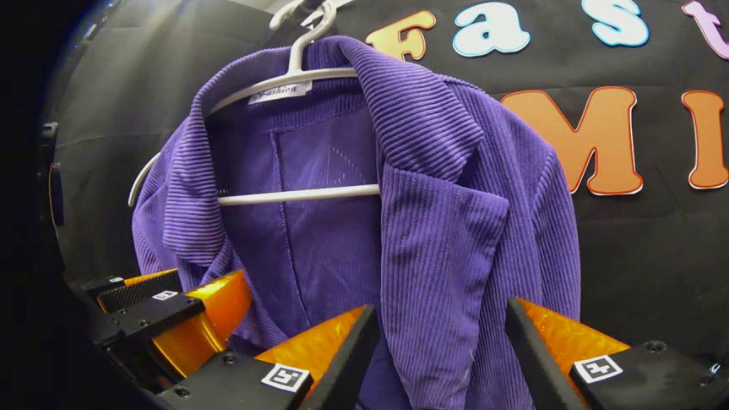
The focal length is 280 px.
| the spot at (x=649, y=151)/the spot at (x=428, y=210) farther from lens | the spot at (x=649, y=151) |
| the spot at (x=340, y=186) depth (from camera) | 21.0 cm |
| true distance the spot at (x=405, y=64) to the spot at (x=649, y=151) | 69.5 cm |
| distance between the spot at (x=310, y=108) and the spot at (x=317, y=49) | 6.1 cm |
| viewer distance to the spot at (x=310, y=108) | 21.7 cm |
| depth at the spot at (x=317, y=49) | 19.7 cm |
